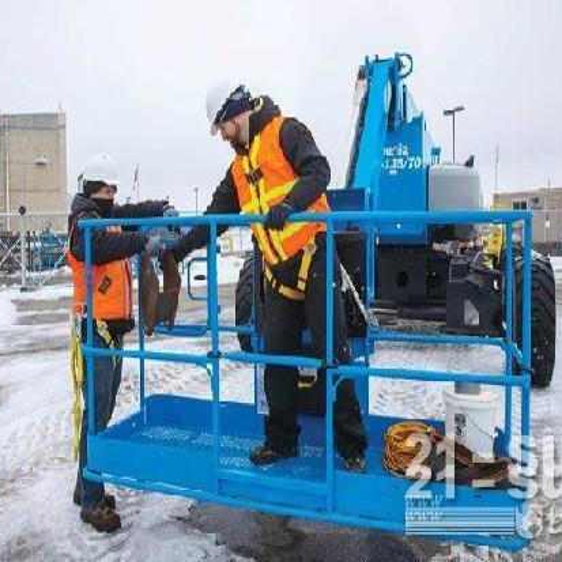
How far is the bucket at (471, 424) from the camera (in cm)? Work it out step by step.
Endpoints: (480, 386), (481, 461)
Actual span ~ 36.4 cm
Apparent span = sqrt((481 - 480)**2 + (461 - 386)**2) = 75 px
Focal length ~ 660 px
Distance = focal length * actual span / apparent span = 660 * 36.4 / 75 = 320.3 cm
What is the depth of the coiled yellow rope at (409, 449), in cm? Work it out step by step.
Endpoints: (383, 450), (444, 450)
Actual span ~ 28.5 cm
Apparent span = 444 - 383 = 61 px
Distance = focal length * actual span / apparent span = 660 * 28.5 / 61 = 308.4 cm
